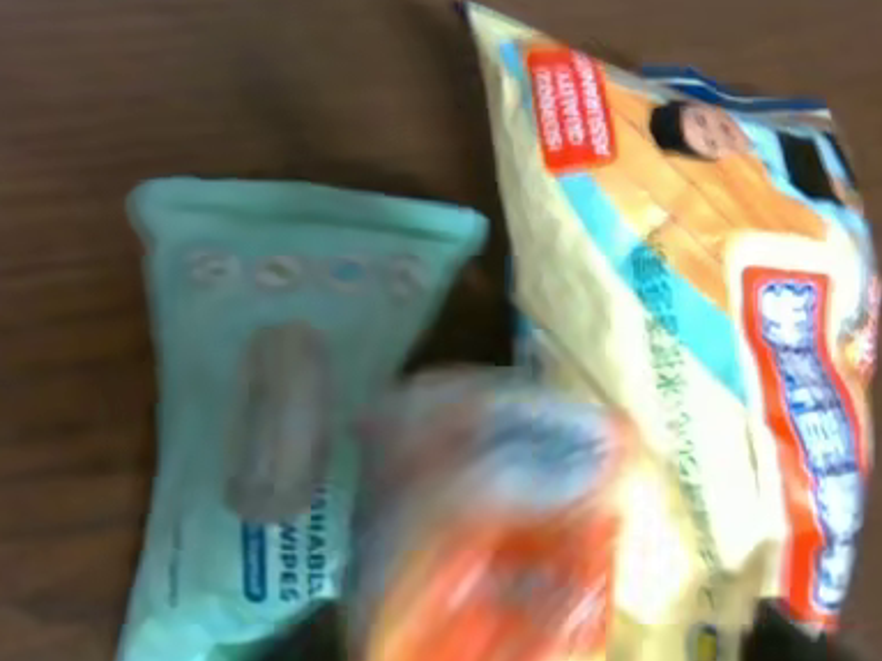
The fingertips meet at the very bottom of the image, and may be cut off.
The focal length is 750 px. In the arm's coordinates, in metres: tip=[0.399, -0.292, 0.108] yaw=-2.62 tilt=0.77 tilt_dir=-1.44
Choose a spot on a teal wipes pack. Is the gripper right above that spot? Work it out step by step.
Teal wipes pack: at (268, 454)
Going straight down, the gripper lands at: (466, 623)
Offset right in the image ≈ -0.033 m
Offset up in the image ≈ 0.031 m
Image right, in the arm's axes = (cos(yaw), sin(yaw)) = (cos(-2.62), sin(-2.62)) = (-0.867, -0.498)
Image up, in the arm's axes = (-sin(yaw), cos(yaw)) = (0.498, -0.867)
Move = offset right × image right + offset up × image up = -0.033 × (-0.867, -0.498) + 0.031 × (0.498, -0.867) = (0.044, -0.010) m
New position = tip + move = (0.399, -0.292) + (0.044, -0.010) = (0.443, -0.302) m
Length of the move = √(0.044² + (-0.010)²) = 0.045 m
Lined up (within 0.02 m)? 0.045 ≥ 0.02, so no
